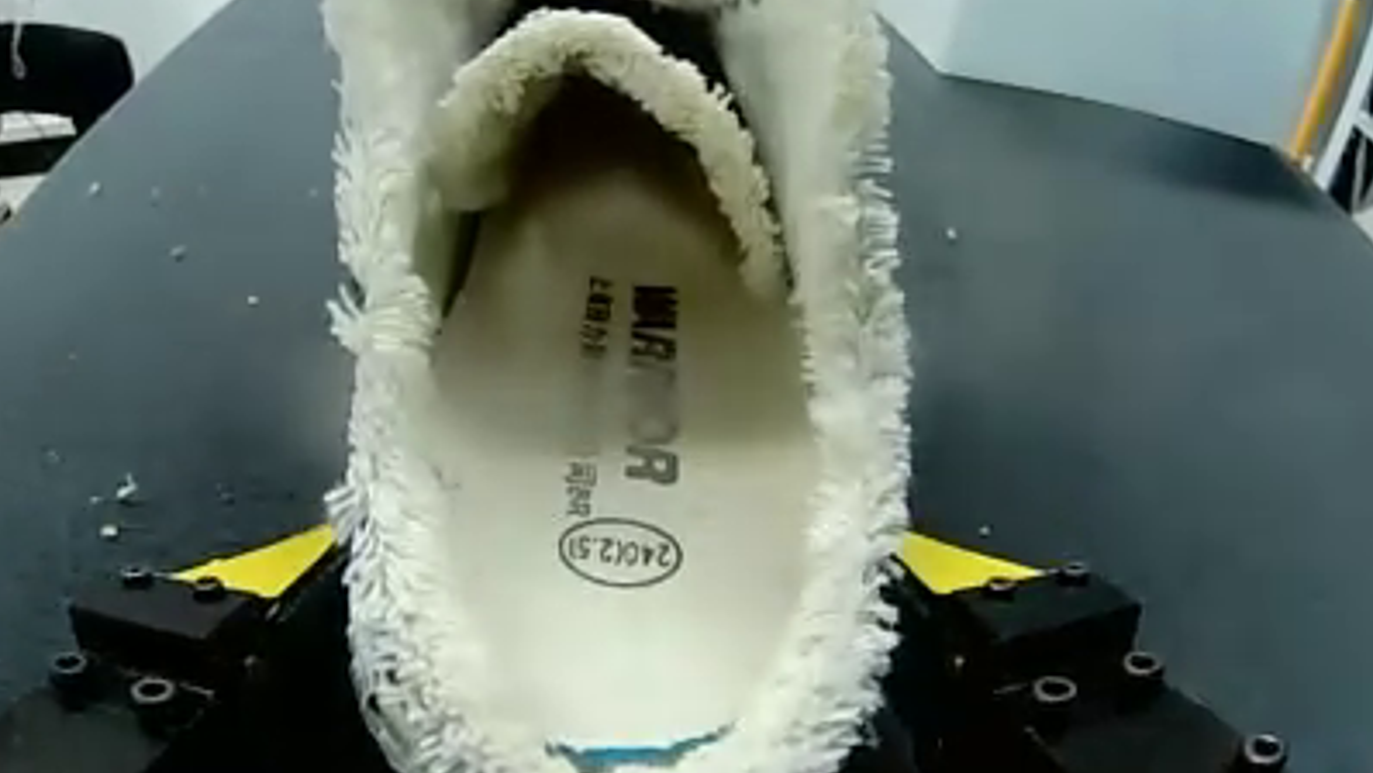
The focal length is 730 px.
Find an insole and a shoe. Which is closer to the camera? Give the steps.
Insole: pixel (601, 446), depth ~ 11.0 cm
Shoe: pixel (615, 153), depth ~ 15.6 cm
Comparison: 11.0 < 15.6
Closer: insole
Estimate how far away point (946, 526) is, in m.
0.128
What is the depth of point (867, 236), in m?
0.090
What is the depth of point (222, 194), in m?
0.204
